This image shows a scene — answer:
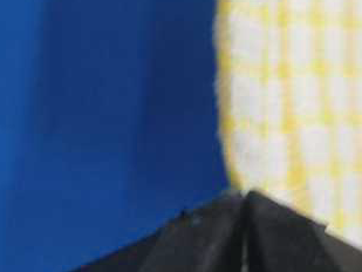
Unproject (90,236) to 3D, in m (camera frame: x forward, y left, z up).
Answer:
(0.239, 0.029, -0.032)

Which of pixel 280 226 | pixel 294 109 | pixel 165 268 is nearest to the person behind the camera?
pixel 165 268

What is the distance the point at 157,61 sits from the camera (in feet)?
0.776

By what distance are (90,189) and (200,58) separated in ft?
0.178

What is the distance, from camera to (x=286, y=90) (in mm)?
214

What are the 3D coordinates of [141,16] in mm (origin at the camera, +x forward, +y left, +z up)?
(236, 12, 37)

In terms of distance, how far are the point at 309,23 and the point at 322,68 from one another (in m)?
0.014

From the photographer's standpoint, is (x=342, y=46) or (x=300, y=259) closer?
(x=300, y=259)

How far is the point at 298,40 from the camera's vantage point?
21.5 centimetres

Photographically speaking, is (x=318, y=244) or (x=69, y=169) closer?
(x=318, y=244)

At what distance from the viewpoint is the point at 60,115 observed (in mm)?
238

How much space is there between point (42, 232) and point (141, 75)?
59 mm

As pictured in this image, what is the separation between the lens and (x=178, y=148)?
23.8 cm

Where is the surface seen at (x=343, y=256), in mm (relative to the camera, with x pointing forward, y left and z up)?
(98, -22, -16)

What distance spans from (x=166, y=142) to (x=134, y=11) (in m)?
0.042

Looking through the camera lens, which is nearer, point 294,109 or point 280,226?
point 280,226

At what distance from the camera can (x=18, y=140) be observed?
0.781ft

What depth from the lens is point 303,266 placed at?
0.094 metres

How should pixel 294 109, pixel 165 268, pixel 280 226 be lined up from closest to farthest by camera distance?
pixel 165 268 → pixel 280 226 → pixel 294 109

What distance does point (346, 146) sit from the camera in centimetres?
22.2

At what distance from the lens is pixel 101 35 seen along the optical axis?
9.30 inches

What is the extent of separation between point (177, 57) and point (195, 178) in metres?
0.039

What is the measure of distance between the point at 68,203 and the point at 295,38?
8.8 centimetres
